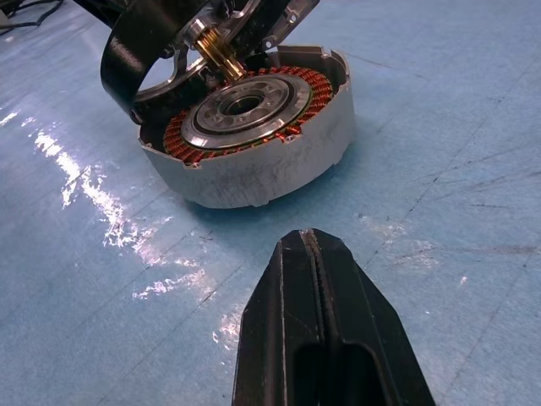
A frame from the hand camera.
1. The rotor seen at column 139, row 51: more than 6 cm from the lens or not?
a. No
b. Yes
b. Yes
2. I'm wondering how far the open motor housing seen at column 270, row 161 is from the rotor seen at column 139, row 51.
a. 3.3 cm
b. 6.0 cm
b. 6.0 cm
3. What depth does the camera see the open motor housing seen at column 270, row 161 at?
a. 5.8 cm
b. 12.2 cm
b. 12.2 cm
